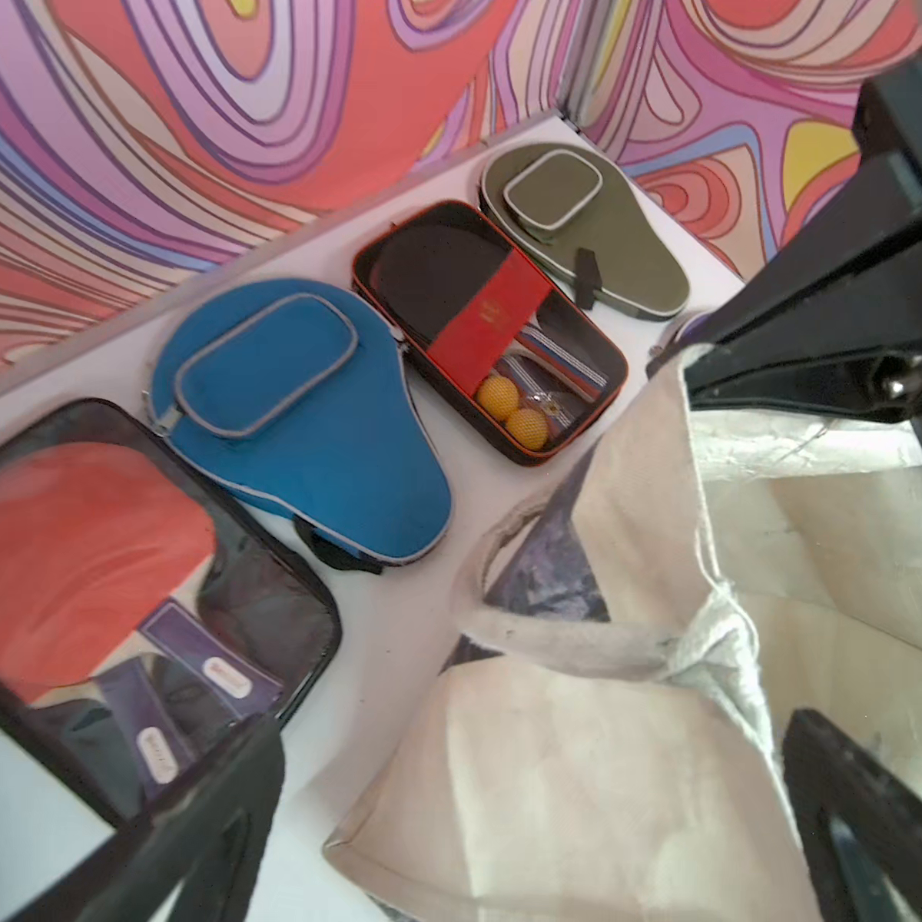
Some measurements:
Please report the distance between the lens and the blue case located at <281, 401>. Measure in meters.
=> 0.430 m
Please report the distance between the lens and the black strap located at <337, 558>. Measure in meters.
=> 0.416 m
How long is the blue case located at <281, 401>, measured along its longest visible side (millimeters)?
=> 277 mm
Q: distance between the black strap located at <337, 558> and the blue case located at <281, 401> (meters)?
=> 0.132 m
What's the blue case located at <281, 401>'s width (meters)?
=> 0.191 m
